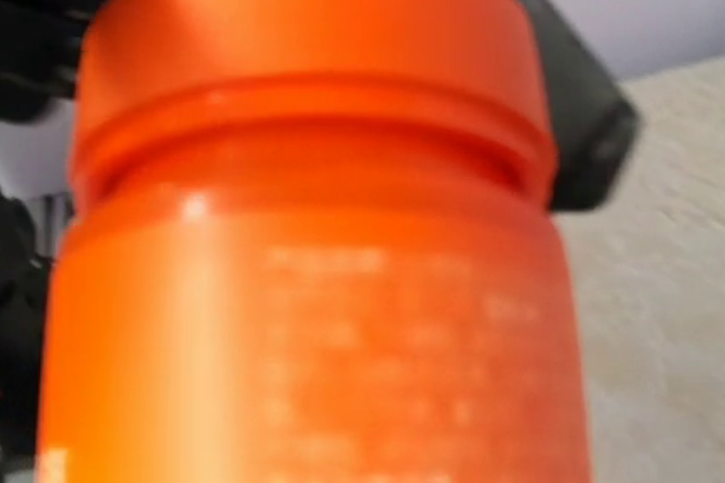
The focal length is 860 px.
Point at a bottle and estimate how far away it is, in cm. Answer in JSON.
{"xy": [313, 329], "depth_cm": 5.8}
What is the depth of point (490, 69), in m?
0.074
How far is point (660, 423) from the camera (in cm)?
46.0
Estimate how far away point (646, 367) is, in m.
0.497
